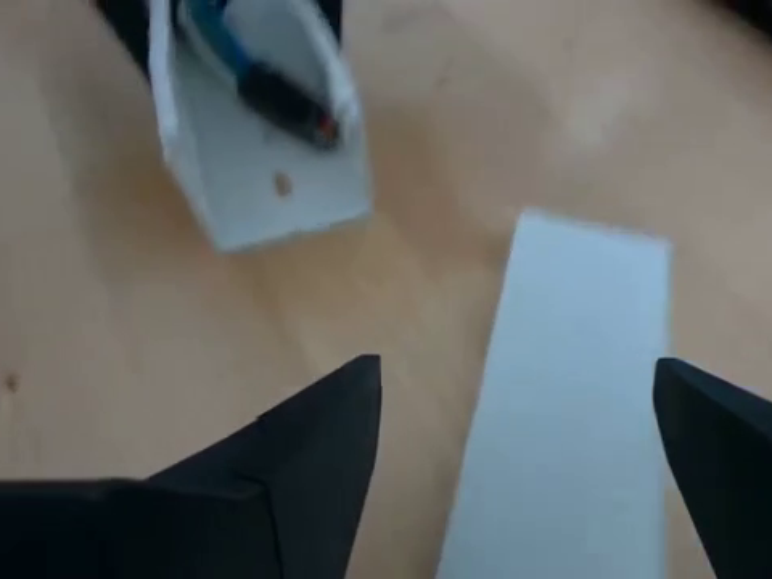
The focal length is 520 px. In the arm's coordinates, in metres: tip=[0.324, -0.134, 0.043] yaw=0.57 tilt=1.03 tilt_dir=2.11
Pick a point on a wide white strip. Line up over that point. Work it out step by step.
Wide white strip: at (557, 512)
Where the gripper would land: (487, 453)
Gap right in the picture ≈ 0.018 m
Gap up in the picture ≈ -0.014 m
Picture right, in the arm's axes = (cos(yaw), sin(yaw)) = (cos(0.57), sin(0.57)) = (0.842, 0.540)
Picture up, in the arm's axes = (-sin(yaw), cos(yaw)) = (-0.540, 0.842)
Move = gap right * picture right + gap up * picture up = 0.018 * (0.842, 0.540) + (-0.014) * (-0.540, 0.842) = (0.023, -0.002) m
Goal = tip + move = (0.324, -0.134) + (0.023, -0.002) = (0.347, -0.136) m
Length of the move = sqrt(0.023^2 + (-0.002)^2) = 0.023 m
Lined up already (within 0.02 m)? 0.023 >= 0.02, so no
